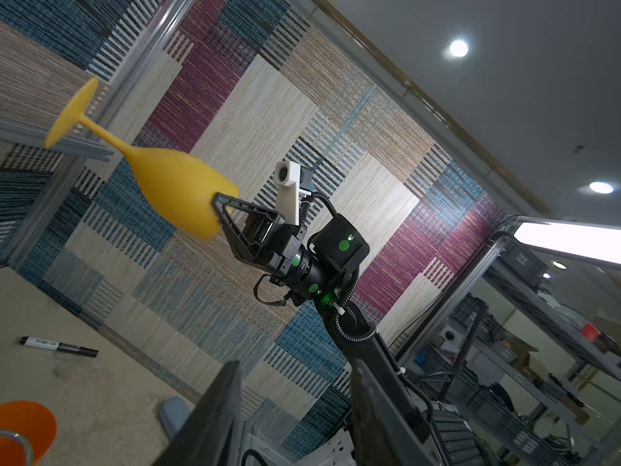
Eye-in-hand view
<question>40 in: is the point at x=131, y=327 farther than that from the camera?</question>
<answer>no</answer>
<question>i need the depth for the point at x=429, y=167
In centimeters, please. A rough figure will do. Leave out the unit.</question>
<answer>73</answer>
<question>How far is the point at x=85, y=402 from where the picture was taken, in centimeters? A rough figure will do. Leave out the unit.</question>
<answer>51</answer>
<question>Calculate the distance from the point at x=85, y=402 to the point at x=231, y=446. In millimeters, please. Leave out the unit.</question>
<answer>682</answer>
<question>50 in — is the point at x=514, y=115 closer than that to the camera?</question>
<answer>no</answer>
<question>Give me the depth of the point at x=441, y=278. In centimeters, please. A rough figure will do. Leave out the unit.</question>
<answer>80</answer>
